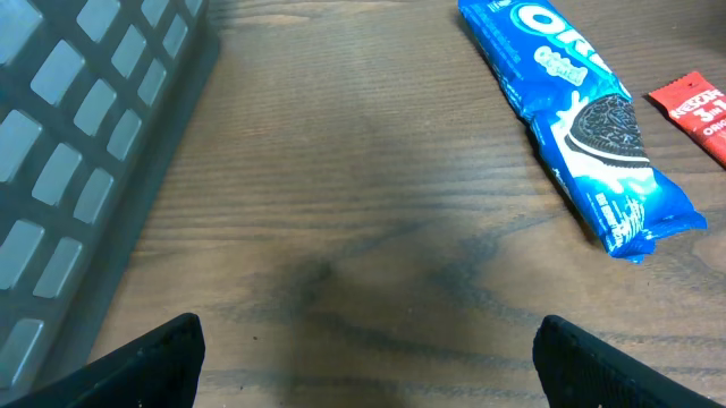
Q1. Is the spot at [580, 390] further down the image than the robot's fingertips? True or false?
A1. True.

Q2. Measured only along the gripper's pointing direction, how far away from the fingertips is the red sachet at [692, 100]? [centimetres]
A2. 14.2 centimetres.

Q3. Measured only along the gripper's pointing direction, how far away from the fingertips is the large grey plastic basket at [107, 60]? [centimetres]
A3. 11.0 centimetres.

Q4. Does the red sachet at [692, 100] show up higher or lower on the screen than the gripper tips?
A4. Higher.

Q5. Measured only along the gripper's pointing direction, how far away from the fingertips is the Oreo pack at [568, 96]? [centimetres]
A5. 13.0 centimetres.

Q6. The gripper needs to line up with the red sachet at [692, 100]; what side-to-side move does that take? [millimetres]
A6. Right by 186 millimetres.

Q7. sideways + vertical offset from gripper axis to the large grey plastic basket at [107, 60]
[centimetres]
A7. Left by 12.0 centimetres, then up by 5.8 centimetres.

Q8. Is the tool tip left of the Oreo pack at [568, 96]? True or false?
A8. True.

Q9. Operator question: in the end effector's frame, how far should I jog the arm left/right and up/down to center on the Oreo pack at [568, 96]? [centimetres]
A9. Right by 10.9 centimetres, then up by 3.8 centimetres.

